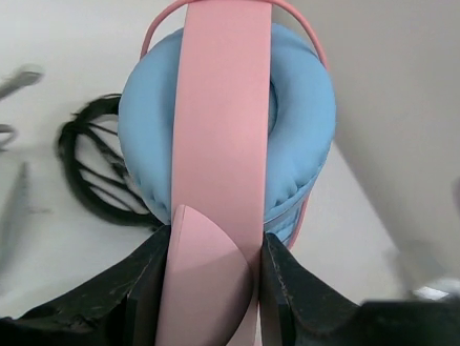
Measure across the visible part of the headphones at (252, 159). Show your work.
Real size: about 6.6 cm
Opposite edges: (131, 174), (328, 150)
Size in pixels = sqrt((328 - 131)^2 + (174 - 150)^2) = 198 px
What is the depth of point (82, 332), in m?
0.06
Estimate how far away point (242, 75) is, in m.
0.12
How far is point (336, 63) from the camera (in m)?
0.80
